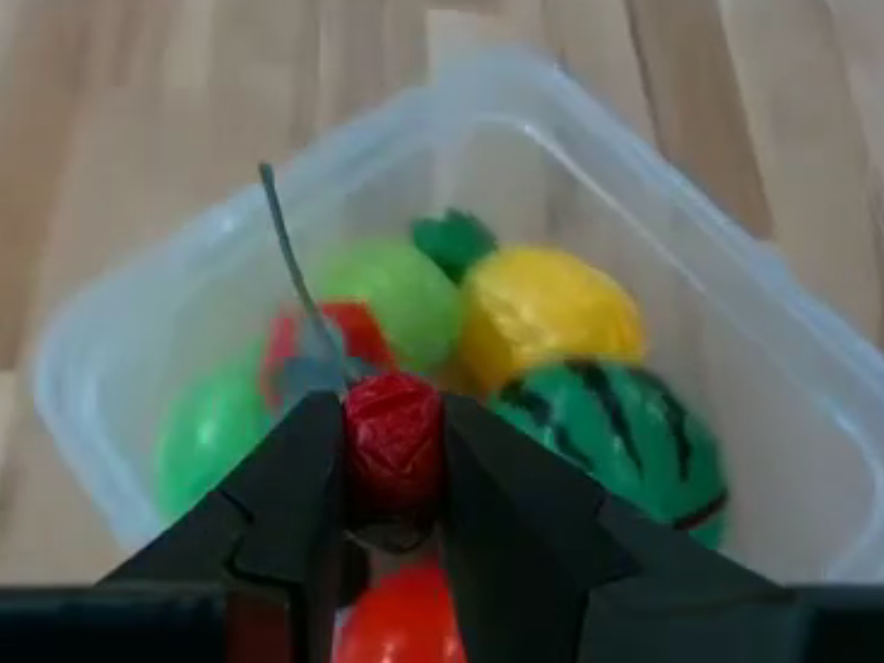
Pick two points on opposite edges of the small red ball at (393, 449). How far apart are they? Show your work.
Real span ≈ 1.9 cm
Edge pixels: (393, 372), (393, 521)
Apparent span = 521 - 372 = 149 px
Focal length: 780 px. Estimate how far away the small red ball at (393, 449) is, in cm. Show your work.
Distance = focal length * real span / apparent span = 780 * 1.9 / 149 = 9.9 cm
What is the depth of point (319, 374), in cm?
18.2
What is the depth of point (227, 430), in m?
0.193
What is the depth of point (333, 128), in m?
0.301
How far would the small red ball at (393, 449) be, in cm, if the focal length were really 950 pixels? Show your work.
Distance = focal length * real span / apparent span = 950 * 1.9 / 149 = 12.1 cm
